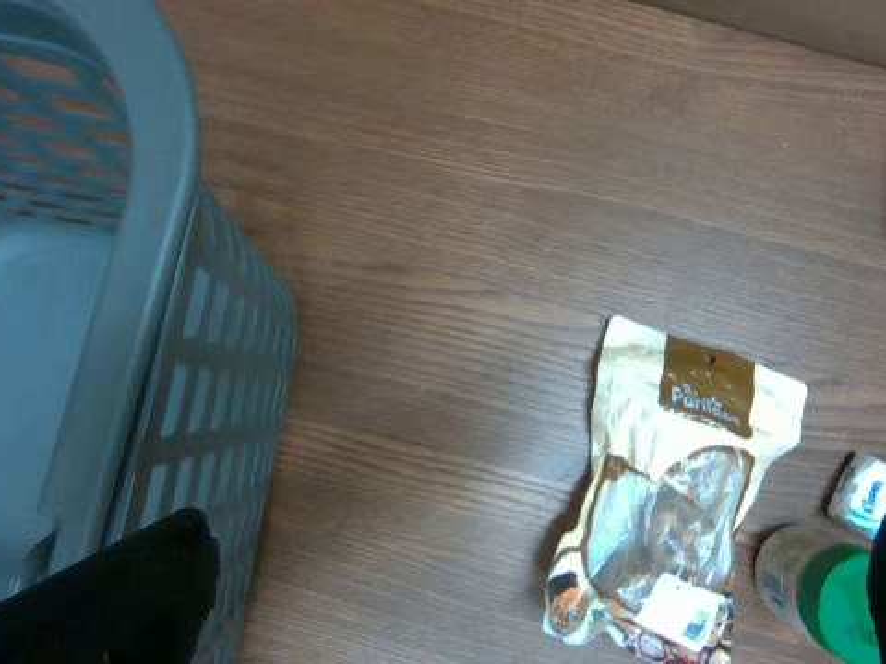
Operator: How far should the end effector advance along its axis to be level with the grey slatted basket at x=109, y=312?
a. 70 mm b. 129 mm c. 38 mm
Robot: a.
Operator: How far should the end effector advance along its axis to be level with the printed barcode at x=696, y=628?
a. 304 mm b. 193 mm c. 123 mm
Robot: b.
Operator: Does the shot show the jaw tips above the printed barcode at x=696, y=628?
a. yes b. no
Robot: a.
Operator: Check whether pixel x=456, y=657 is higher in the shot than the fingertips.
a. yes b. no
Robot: b.
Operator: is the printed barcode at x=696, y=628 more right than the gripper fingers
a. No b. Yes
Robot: b.
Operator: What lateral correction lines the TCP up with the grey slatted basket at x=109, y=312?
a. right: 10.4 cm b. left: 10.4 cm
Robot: b.
